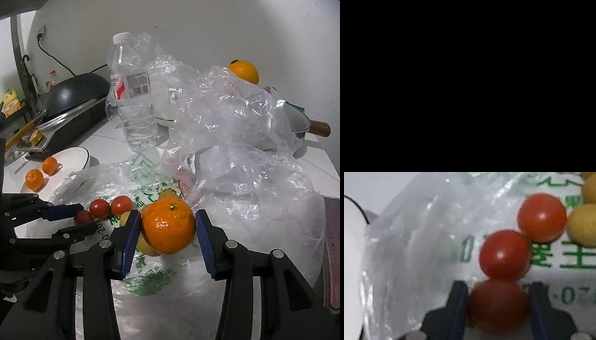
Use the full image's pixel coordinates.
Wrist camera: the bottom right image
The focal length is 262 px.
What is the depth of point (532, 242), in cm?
15.1
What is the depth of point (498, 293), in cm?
11.2
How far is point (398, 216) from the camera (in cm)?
11.7
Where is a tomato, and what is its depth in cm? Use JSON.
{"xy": [497, 306], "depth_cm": 10.8}
